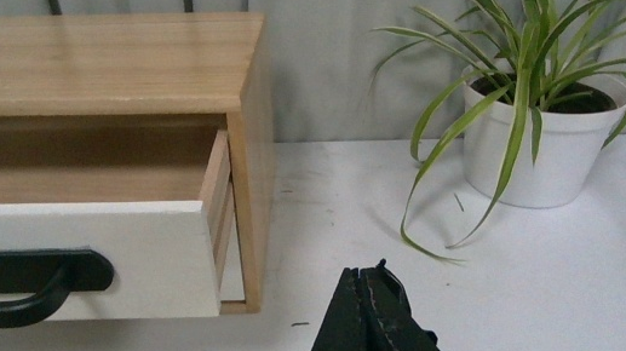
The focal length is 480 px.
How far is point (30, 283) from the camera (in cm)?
25.4
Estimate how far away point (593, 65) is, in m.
0.491
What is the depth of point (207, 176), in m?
0.292
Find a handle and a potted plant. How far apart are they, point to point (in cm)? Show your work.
Handle: at (76, 269), depth ≈ 25.1 cm
Potted plant: at (534, 79), depth ≈ 53.5 cm
Offset across the image ≈ 40.8 cm
Depth offset = 53.5 - 25.1 = 28.4 cm
Distance = √(offset across the image² + depth offset²) = √(40.8² + 28.4²) = 49.7 cm
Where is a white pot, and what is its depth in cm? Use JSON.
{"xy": [572, 138], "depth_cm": 51.4}
